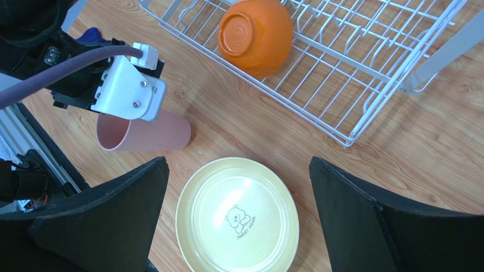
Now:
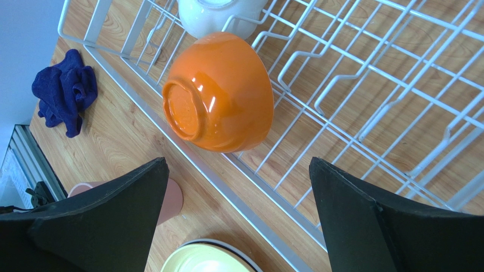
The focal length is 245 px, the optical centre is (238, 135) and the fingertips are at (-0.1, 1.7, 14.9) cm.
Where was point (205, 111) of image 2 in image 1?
[255, 33]
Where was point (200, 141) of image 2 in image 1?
[242, 58]
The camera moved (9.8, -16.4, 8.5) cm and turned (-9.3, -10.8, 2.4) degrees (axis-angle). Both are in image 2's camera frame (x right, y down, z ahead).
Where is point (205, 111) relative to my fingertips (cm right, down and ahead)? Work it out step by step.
In image 1: (255, 33)
Lens distortion: small
Without the rotation = (255, 33) rotated by (9.3, 10.8, -2.4) degrees = (301, -24)
Parallax in y = -24 - 111 = -135 px
Pixels from centre = -24 - 135 = -159 px
Depth = (focal length * move down - pixels from centre * move ahead) / parallax = (245 * (-16.4) - (-159) * 8.5) / (-135) = (-4018 - (-1351.5)) / (-135) = -2666.5 / (-135) = 19.8 cm
Right of the camera = (x - centre x) * depth / focal length = (205 - 238) * 19.8 / 245 = -2.7 cm
Down from the camera = (y - centre y) * depth / focal length = (111 - 135) * 19.8 / 245 = -1.9 cm
Offset = (right, down, depth) - fingertips = (-2.7, -1.9, 19.8) - (-0.1, 1.7, 14.9) = (-2.6, -3.6, 4.9) cm
Between the fingers? no
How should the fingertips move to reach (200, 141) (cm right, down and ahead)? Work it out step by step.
In image 1: (242, 58)
Lens distortion: small
Without the rotation = (242, 58) rotated by (9.3, 10.8, -2.4) degrees = (286, 8)
Parallax in y = 8 - 141 = -133 px
Pixels from centre = 8 - 135 = -127 px
Depth = (focal length * move down - pixels from centre * move ahead) / parallax = (245 * (-16.4) - (-127) * 8.5) / (-133) = (-4018 - (-1079.5)) / (-133) = -2938.5 / (-133) = 22.1 cm
Right of the camera = (x - centre x) * depth / focal length = (200 - 238) * 22.1 / 245 = -3.4 cm
Down from the camera = (y - centre y) * depth / focal length = (141 - 135) * 22.1 / 245 = 0.5 cm
Offset = (right, down, depth) - fingertips = (-3.4, 0.5, 22.1) - (-0.1, 1.7, 14.9) = (-3.3, -1.2, 7.2) cm
Between the fingers? no
